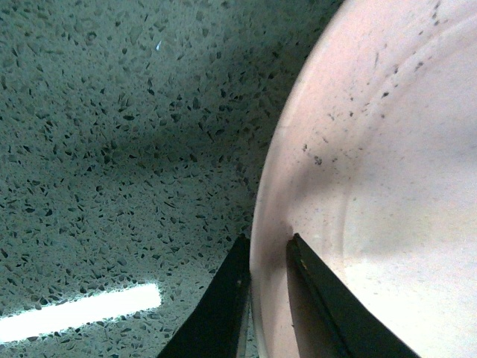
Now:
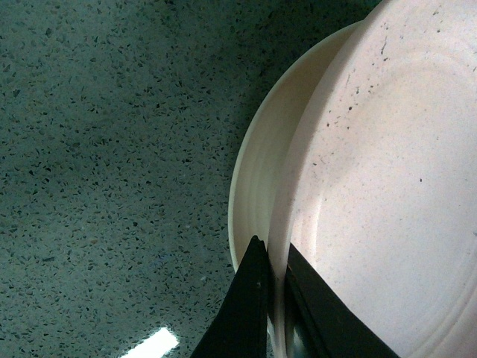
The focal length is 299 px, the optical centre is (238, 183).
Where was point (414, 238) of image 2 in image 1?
out of view
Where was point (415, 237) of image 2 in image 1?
out of view
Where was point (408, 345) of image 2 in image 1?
out of view
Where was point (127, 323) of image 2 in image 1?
out of view
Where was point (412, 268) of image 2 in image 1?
out of view
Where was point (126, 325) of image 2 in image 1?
out of view
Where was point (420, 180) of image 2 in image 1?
out of view
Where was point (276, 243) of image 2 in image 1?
moved
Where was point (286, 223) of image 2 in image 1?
moved
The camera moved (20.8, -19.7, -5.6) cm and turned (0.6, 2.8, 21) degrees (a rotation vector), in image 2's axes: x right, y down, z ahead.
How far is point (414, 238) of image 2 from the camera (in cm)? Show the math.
Match in image 1: out of view, so can't triangulate
Estimated depth ≈ 14.9 cm
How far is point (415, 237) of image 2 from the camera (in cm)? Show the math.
Match in image 1: out of view, so can't triangulate
Estimated depth ≈ 14.9 cm
